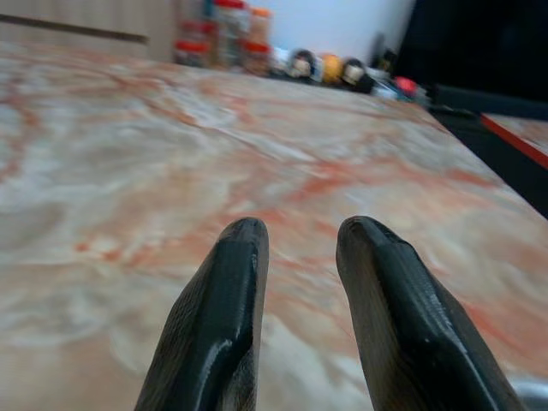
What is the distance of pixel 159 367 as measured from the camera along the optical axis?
5.7 cm

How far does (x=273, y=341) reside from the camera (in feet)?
0.690

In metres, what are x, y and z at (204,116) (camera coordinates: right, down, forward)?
(-0.107, -0.128, 0.500)

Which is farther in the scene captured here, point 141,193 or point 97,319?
point 141,193

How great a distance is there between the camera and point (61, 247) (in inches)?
9.85

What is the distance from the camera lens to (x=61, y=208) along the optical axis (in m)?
0.286

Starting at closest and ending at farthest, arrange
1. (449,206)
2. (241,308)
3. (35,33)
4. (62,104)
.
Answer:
(241,308) < (449,206) < (62,104) < (35,33)

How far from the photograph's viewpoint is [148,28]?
3.132 feet

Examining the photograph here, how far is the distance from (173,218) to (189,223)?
0.050ft

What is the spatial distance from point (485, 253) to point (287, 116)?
1.143ft

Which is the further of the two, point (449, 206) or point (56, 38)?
point (56, 38)

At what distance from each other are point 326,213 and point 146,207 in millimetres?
166

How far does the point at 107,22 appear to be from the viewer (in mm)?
939

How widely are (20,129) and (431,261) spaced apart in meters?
0.457

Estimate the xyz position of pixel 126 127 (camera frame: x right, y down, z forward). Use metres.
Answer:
(-0.192, -0.099, 0.435)

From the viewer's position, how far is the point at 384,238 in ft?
0.267

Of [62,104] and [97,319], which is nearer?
[97,319]

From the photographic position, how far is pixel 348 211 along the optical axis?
34.6 centimetres

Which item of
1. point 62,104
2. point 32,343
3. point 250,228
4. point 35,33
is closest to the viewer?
point 250,228

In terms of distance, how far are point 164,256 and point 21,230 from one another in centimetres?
11.0

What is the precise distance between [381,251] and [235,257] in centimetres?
3.1

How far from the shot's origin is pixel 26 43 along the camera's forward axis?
30.80 inches

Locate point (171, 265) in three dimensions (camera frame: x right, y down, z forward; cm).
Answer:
(-7.7, 4.4, 25.0)
